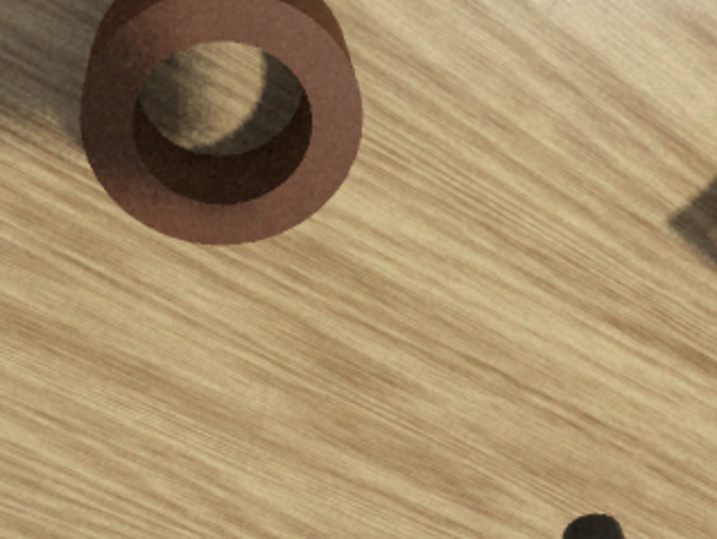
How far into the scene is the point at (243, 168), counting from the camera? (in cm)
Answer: around 21.0 cm
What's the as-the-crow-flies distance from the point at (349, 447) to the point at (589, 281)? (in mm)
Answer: around 70 mm
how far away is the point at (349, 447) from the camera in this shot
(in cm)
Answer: around 26.5 cm
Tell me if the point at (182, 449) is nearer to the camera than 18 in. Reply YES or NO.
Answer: YES
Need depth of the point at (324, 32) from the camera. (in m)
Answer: around 0.183 m
